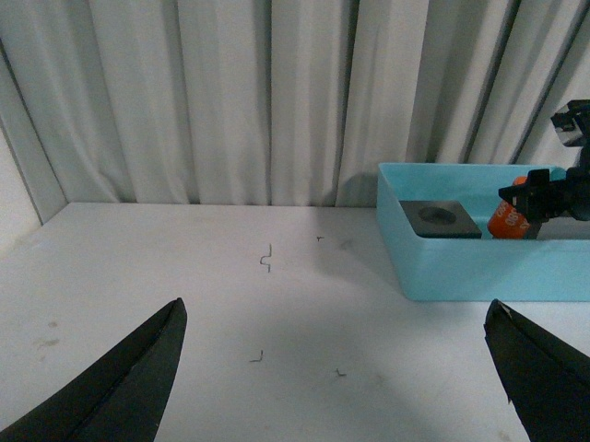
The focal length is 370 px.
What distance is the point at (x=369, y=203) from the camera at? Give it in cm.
68.5 cm, roughly.
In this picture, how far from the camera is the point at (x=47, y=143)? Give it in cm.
The camera is 61.4 cm from the point at (x=47, y=143).
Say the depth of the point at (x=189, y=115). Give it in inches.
Looks like 23.3 in.
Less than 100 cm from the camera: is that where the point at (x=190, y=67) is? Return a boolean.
true
